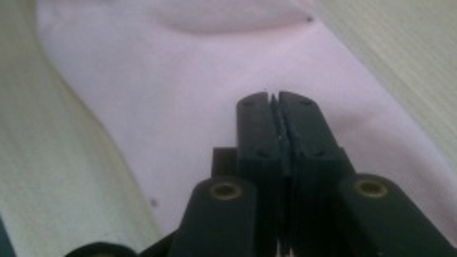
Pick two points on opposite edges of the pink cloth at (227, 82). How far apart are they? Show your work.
Actual size ≈ 8.5 cm
Opposite edges: (119, 146), (323, 26)
Size in pixels = √((323 - 119)² + (146 - 26)²) = 237 px
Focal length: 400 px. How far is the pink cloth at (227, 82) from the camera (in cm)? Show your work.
Depth = focal length · actual size / size in pixels = 400 · 8.5 / 237 = 14.3 cm
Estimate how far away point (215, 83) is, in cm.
12.1
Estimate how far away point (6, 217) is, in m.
0.149
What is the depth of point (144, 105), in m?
0.126
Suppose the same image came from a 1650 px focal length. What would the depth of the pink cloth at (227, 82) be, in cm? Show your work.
Depth = focal length · actual size / size in pixels = 1650 · 8.5 / 237 = 59.2 cm
